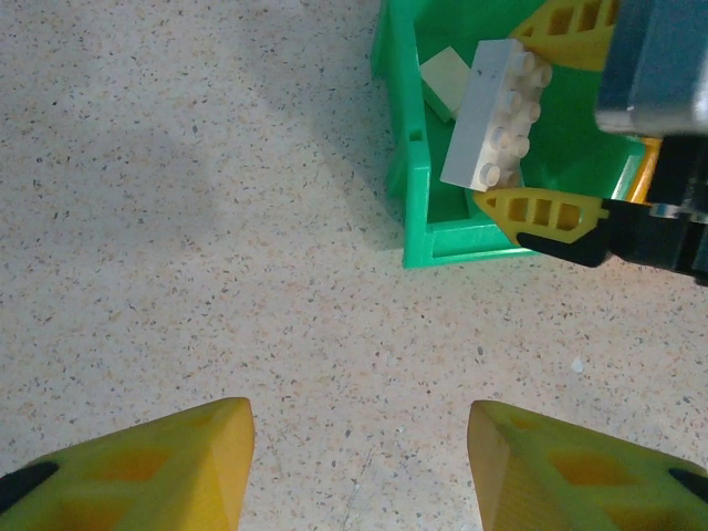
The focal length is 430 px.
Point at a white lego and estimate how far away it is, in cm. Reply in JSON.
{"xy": [500, 110], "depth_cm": 18.7}
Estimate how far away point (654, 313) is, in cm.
28.1
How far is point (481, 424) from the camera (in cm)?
8.4
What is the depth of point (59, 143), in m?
0.28
